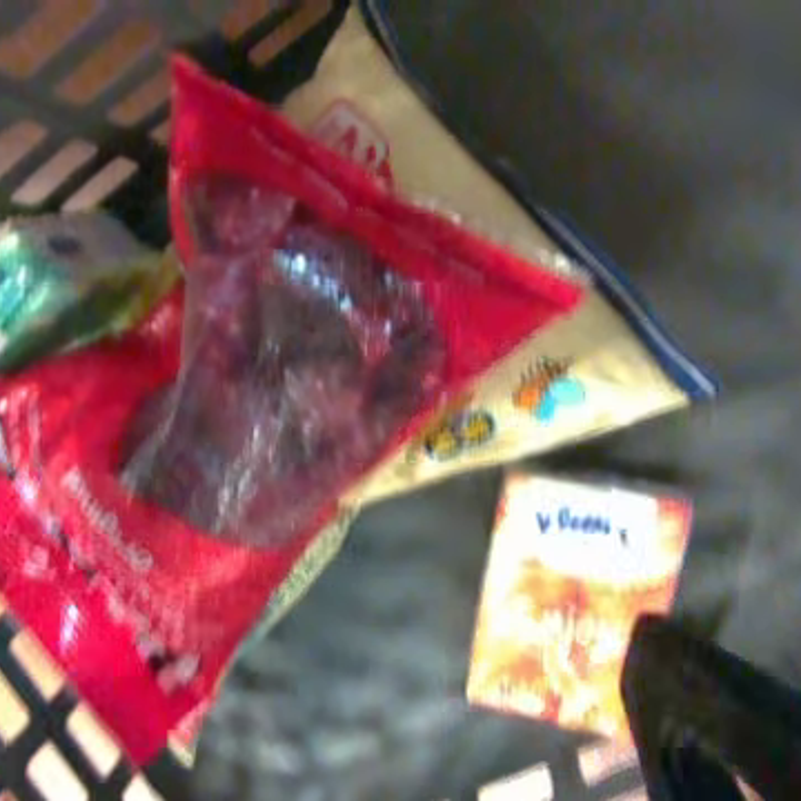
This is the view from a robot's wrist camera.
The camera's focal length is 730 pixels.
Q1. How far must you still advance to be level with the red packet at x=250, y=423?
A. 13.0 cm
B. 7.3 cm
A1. B

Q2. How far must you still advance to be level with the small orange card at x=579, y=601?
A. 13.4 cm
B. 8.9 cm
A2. B

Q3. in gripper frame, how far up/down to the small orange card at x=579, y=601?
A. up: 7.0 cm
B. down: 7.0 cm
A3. B

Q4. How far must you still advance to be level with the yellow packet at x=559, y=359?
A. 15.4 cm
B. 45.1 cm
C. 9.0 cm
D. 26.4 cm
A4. C

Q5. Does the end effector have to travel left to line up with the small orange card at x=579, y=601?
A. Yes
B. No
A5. B

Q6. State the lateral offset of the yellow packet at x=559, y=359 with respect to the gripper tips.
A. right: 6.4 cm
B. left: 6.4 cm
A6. A

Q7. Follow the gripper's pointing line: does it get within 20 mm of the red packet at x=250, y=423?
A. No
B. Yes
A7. B

